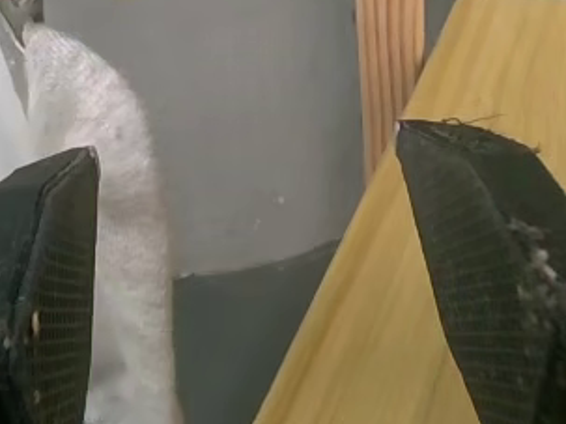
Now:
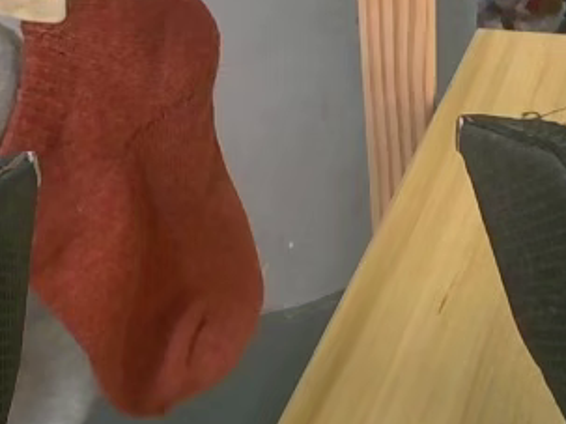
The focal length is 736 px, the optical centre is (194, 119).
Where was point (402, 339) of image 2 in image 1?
[401, 261]
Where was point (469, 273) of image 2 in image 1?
hidden
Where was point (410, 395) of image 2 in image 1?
[409, 306]
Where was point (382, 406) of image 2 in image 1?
[386, 316]
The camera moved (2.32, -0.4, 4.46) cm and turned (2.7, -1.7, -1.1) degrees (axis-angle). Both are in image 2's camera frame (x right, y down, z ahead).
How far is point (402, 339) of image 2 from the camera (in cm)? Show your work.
In image 1: (401, 261)
Lens distortion: small
With the camera's turn undone = (401, 261) rotated by (-2.7, 1.7, 1.1) degrees = (424, 303)
Disparity in y = 303 − 339 = -36 px
Pixels from centre = 303 − 119 = 184 px
Depth = (focal length × move down − pixels from centre × move ahead) ÷ disparity = (736 × (-0.4) − 184 × 4.46) ÷ (-36) = (-294.4 − 820.64) ÷ (-36) = -1115.04 ÷ (-36) = 31.0 cm
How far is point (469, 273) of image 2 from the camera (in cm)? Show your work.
In image 1: hidden, so can't triangulate
Estimated depth ≈ 33.4 cm
